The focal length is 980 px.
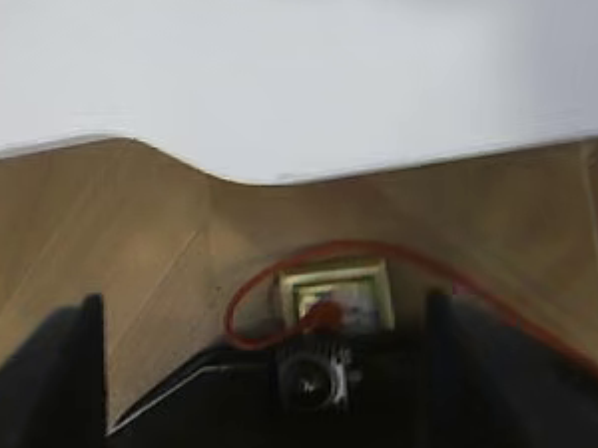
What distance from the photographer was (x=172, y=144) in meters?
0.31

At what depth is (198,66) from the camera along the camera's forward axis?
1.005 ft

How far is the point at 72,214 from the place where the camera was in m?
1.29

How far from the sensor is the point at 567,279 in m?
1.09

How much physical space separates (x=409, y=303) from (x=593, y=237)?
0.22 m

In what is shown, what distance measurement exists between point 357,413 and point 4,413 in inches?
35.42

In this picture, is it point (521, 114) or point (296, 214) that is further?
point (296, 214)

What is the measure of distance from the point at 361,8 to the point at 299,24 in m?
0.02

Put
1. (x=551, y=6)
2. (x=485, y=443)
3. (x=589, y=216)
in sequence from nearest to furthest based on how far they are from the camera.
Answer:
(x=485, y=443) → (x=551, y=6) → (x=589, y=216)

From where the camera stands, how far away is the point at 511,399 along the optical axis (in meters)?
0.09

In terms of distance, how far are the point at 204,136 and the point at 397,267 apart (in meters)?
0.86

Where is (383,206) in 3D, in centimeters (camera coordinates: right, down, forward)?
(10.0, -2.1, 115.5)

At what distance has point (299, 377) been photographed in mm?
961

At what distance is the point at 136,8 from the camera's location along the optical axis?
312 mm

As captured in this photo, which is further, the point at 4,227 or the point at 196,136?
the point at 4,227

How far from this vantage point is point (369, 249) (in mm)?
1164

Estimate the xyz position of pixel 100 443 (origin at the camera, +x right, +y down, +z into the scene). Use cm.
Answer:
(-2.4, 2.6, 12.0)

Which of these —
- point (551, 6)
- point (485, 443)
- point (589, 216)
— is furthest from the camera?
point (589, 216)

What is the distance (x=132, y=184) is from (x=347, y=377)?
445 mm

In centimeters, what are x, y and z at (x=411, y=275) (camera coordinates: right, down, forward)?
(13.1, 6.0, 114.8)

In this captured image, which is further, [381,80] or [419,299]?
[419,299]

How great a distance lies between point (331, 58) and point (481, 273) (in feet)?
2.81

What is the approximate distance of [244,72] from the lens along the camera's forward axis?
0.991ft
